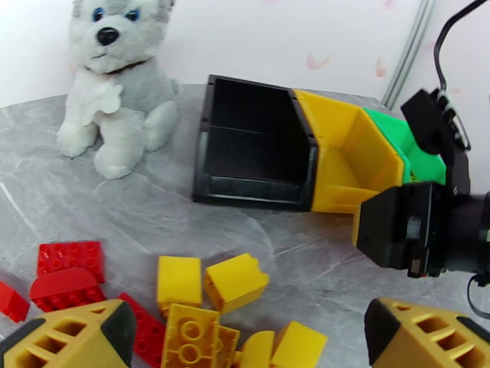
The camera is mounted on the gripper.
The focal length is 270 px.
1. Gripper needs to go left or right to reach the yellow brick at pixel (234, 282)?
left
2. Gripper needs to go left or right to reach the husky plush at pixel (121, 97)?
left
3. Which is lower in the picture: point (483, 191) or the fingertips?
the fingertips
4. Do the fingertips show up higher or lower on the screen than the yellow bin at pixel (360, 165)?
lower
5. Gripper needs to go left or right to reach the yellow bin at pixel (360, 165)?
right
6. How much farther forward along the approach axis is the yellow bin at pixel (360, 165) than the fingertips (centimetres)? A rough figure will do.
29 cm
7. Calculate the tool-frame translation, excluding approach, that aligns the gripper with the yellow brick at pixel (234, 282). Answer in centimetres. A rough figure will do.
1 cm left and 7 cm down
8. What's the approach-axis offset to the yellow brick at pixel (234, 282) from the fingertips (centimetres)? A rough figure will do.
8 cm
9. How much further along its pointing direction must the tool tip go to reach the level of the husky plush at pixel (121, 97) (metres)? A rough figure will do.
0.19 m
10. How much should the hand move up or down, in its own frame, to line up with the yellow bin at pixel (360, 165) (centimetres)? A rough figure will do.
7 cm down
